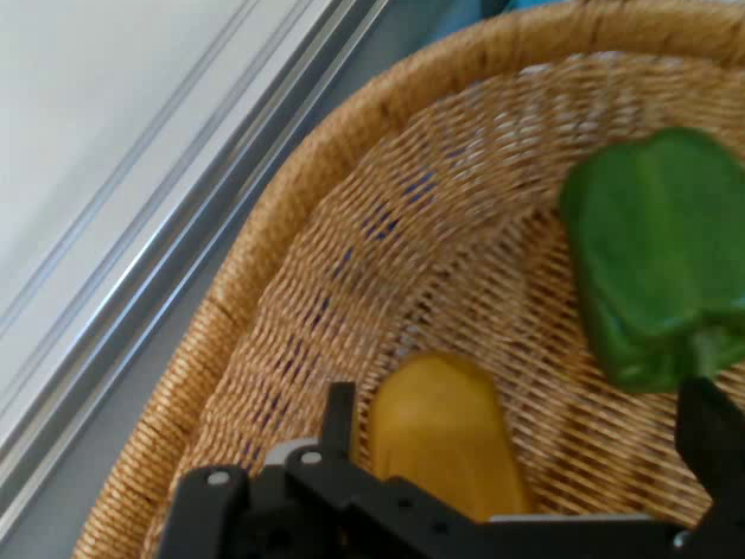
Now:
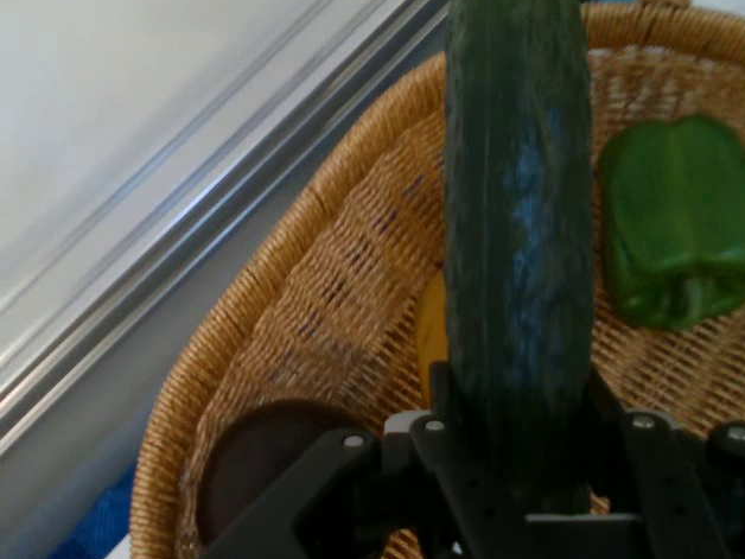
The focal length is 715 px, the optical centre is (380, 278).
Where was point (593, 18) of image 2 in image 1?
[527, 28]
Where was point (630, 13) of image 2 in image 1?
[570, 15]
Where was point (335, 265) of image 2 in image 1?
[262, 380]
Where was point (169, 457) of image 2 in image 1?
out of view
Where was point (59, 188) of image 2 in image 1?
out of view
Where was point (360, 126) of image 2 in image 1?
[261, 209]
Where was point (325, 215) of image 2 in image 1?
[237, 326]
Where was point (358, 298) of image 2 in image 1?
[300, 413]
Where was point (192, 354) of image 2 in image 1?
[89, 548]
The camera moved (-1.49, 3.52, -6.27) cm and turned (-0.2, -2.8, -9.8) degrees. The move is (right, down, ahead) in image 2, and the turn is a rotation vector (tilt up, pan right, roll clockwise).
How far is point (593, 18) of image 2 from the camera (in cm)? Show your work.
Match in image 1: (527, 28)
Lens distortion: small
Corrected for the turn = (527, 28) rotated by (0.2, 2.8, 9.8) degrees = (605, 54)
Parallax in y = 54 - 18 = 36 px
Pixels from centre = 54 - 278 = -224 px
Depth = (focal length * move down - pixels from centre * move ahead) / parallax = (715 * 3.52 - (-224) * (-6.27)) / 36 = (2516.8 - 1404.48) / 36 = 1112.32 / 36 = 30.9 cm
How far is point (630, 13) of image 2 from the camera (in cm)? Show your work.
Match in image 1: (570, 15)
Lens distortion: small
Corrected for the turn = (570, 15) rotated by (0.2, 2.8, 9.8) degrees = (651, 48)
Parallax in y = 48 - 13 = 35 px
Pixels from centre = 48 - 278 = -230 px
Depth = (focal length * move down - pixels from centre * move ahead) / parallax = (715 * 3.52 - (-230) * (-6.27)) / 35 = (2516.8 - 1442.1) / 35 = 1074.7 / 35 = 30.7 cm
